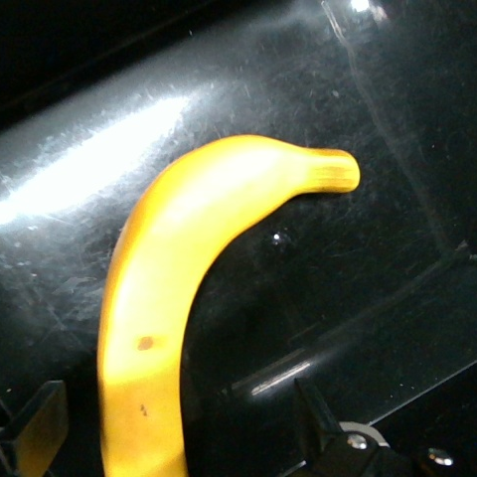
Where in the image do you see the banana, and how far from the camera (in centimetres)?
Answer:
(174, 297), 14.3 centimetres
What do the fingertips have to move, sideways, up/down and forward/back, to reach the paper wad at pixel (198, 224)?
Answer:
Not in frame
